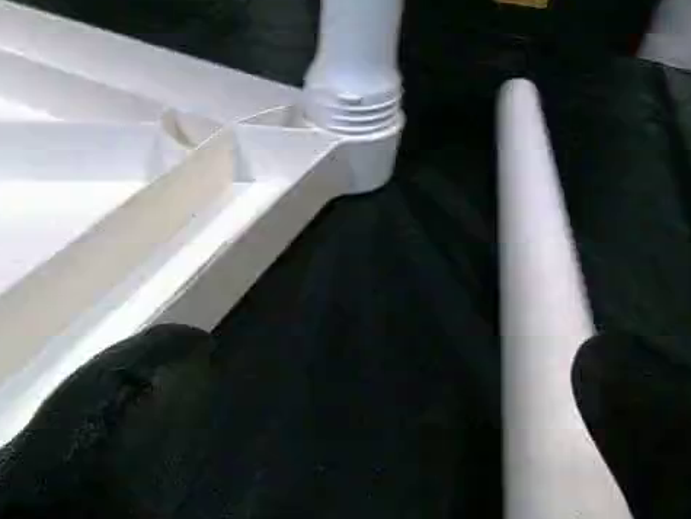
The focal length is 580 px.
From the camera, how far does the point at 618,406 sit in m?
0.08

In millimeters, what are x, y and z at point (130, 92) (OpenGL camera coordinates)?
(-132, 103, -356)

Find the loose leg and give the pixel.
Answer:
[544, 378]

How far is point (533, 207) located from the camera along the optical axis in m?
0.28

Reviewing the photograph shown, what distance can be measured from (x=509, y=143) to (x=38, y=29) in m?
0.34

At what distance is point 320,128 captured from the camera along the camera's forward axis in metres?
0.33

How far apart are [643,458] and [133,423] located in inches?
2.72

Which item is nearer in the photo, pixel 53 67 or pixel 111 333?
pixel 111 333

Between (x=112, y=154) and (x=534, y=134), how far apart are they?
0.794 ft

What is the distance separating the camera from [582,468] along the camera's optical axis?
15.7 cm

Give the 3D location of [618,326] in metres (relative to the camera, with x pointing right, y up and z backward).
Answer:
(0.128, -0.031, -0.263)

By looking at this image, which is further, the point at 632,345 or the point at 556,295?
the point at 556,295

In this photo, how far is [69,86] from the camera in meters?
0.36

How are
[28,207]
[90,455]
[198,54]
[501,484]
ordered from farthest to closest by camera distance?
1. [198,54]
2. [28,207]
3. [501,484]
4. [90,455]

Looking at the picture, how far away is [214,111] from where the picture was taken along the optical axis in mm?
362

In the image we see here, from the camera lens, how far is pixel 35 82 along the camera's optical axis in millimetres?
369

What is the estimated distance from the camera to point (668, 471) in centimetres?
7.2

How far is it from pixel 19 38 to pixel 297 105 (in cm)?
22.2
